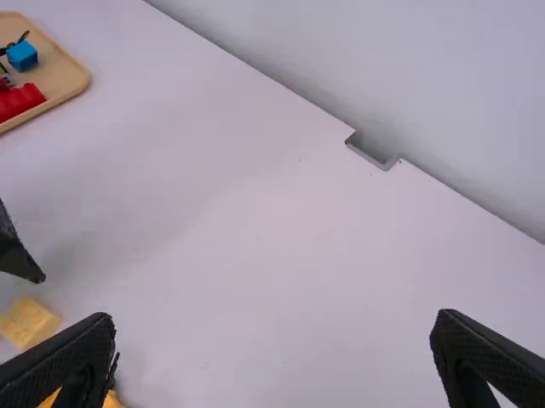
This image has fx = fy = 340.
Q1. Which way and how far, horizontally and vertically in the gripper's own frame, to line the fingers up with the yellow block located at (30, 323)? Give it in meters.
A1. left 0.208 meters, then down 0.138 meters

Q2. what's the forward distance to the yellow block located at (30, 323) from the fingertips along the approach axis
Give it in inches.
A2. 5.5 inches

